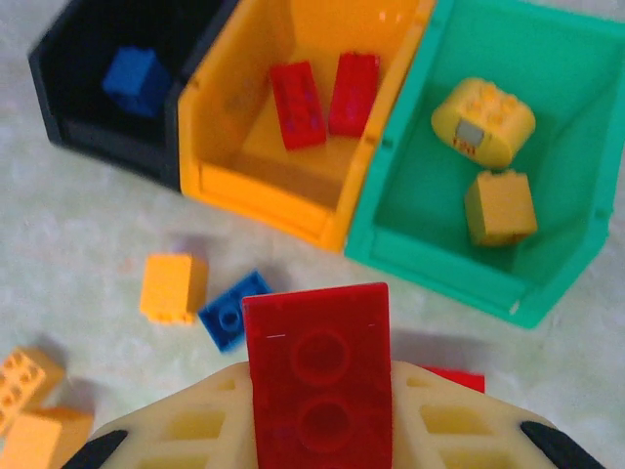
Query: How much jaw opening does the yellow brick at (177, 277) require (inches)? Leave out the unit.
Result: 1.6
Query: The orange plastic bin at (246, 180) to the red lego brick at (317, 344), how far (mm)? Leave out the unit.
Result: 193
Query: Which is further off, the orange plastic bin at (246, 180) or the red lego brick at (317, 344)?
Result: orange plastic bin
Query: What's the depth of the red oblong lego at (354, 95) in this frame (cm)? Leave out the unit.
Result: 28.4
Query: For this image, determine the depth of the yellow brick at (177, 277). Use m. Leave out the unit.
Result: 0.247
